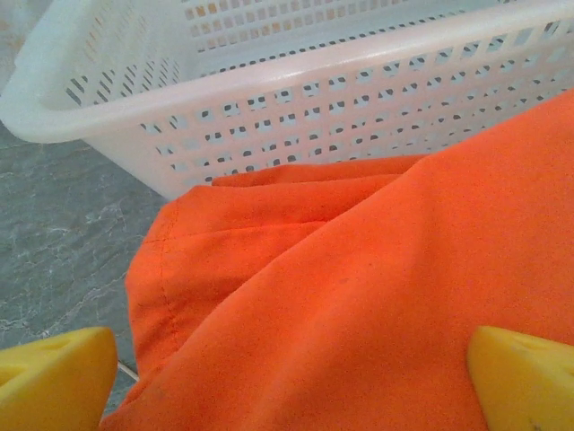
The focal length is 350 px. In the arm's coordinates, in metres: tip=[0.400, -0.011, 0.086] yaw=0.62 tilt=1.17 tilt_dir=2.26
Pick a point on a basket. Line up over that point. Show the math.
Basket: pixel (194, 92)
Going straight down, the gripper lands at: (320, 403)
Error right in the picture ~ -0.026 m
Error up in the picture ~ 0.069 m
Picture right, in the arm's axes = (cos(yaw), sin(yaw)) = (cos(0.62), sin(0.62)) = (0.814, 0.581)
Picture up, in the arm's axes = (-sin(yaw), cos(yaw)) = (-0.581, 0.814)
Move = error right * picture right + error up * picture up = -0.026 * (0.814, 0.581) + 0.069 * (-0.581, 0.814) = (-0.061, 0.041) m
New position = tip + move = (0.400, -0.011) + (-0.061, 0.041) = (0.339, 0.030) m
Distance to move = sqrt((-0.061)**2 + 0.041**2) = 0.073 m
Lined up already (within 0.02 m)? 0.073 >= 0.02, so no
